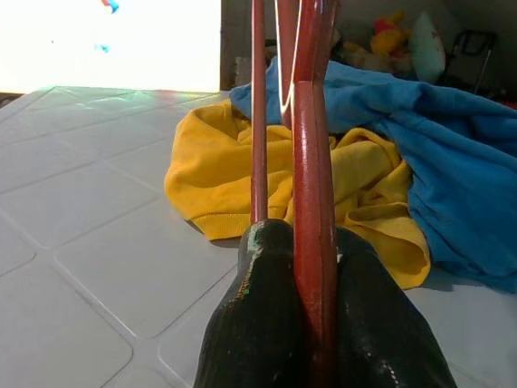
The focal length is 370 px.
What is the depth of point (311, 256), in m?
0.068
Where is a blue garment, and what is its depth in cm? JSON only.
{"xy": [488, 194], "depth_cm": 22.5}
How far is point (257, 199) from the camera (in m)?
0.128
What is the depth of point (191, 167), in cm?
28.9
